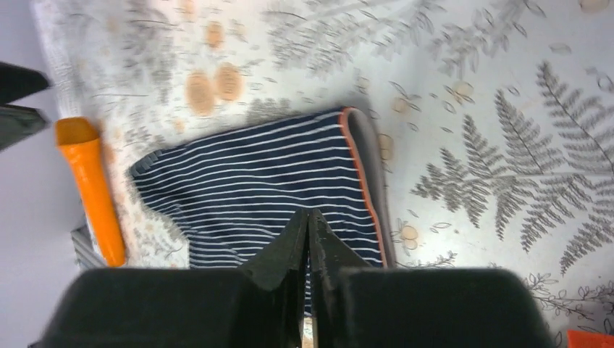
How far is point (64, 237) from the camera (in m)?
0.660

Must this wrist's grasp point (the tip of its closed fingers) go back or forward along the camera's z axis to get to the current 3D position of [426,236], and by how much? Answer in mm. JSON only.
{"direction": "forward", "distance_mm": 43}

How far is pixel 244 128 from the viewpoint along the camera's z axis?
254 mm

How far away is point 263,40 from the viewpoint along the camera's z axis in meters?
0.225

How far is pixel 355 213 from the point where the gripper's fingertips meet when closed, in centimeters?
6.5

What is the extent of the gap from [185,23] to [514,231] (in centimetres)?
28.8

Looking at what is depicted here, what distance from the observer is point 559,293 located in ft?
0.521

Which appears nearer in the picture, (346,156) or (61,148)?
(346,156)

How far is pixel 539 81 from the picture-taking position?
0.140 m

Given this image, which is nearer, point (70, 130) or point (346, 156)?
point (346, 156)

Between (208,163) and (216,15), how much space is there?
124mm

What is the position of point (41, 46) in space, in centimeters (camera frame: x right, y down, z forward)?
(-42.6, -20.7, 49.1)

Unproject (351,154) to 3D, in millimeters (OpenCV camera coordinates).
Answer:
(25, -14, 188)

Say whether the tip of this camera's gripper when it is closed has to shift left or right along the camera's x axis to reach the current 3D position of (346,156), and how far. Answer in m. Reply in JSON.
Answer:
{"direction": "right", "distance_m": 0.023}

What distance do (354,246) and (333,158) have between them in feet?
0.213

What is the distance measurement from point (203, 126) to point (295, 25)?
0.135 m

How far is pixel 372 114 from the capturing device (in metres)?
0.192

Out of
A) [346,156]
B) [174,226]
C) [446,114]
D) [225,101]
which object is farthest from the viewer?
[174,226]

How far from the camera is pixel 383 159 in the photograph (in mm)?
196

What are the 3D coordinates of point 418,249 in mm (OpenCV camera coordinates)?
(69, 45, 198)

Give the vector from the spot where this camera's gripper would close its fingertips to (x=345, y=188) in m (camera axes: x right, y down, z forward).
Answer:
(0.024, -0.011, 0.054)

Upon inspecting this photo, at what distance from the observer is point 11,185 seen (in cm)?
56.2

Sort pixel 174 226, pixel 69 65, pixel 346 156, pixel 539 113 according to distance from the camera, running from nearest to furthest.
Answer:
pixel 539 113
pixel 346 156
pixel 174 226
pixel 69 65

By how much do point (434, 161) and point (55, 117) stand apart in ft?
2.041

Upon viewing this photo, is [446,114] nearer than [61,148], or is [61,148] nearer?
[446,114]

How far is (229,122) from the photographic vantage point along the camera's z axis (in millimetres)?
270

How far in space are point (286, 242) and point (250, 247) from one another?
200mm
